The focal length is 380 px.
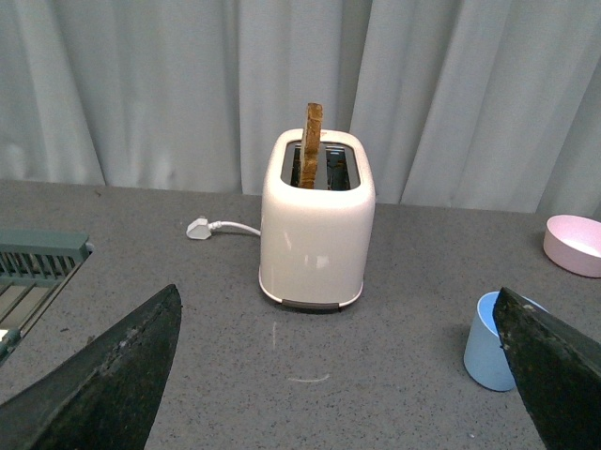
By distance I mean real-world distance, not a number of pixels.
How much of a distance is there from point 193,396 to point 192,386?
0.034ft

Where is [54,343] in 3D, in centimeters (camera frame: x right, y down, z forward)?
(-27.7, 12.8, 42.0)

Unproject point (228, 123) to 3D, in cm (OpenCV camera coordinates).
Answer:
(-12.7, -19.2, 66.9)

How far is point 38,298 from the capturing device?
1.774 ft

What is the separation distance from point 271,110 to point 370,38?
7.59 inches

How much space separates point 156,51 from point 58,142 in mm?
261

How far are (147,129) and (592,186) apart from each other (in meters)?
0.833

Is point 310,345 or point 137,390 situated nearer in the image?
point 137,390

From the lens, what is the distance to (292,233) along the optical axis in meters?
0.412

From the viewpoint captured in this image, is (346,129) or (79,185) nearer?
(346,129)

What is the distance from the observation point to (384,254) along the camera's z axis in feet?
1.938

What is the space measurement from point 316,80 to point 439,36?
0.197 meters

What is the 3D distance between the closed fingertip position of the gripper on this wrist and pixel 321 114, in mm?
332

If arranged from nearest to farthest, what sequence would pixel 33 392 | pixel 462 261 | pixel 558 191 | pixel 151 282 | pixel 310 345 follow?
pixel 33 392 → pixel 310 345 → pixel 151 282 → pixel 462 261 → pixel 558 191

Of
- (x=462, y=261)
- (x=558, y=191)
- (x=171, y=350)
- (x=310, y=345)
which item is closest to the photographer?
(x=171, y=350)

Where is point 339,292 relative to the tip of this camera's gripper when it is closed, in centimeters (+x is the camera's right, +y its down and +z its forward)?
(3.8, 5.7, 35.6)

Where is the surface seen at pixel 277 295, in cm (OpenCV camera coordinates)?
(-2.8, 8.1, 46.4)

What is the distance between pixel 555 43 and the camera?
561mm

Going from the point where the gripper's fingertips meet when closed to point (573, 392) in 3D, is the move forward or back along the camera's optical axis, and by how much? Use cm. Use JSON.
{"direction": "back", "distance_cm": 2.8}

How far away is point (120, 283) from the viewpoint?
0.506 meters

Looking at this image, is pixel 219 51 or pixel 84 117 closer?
pixel 219 51

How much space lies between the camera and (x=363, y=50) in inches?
22.61

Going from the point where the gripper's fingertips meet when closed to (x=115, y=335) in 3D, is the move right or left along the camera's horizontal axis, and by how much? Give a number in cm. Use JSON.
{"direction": "left", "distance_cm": 4.8}

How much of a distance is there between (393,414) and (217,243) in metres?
0.355

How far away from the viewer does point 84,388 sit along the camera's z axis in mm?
64

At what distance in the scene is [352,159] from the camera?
0.482 metres

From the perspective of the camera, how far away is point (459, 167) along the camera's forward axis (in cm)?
66.7
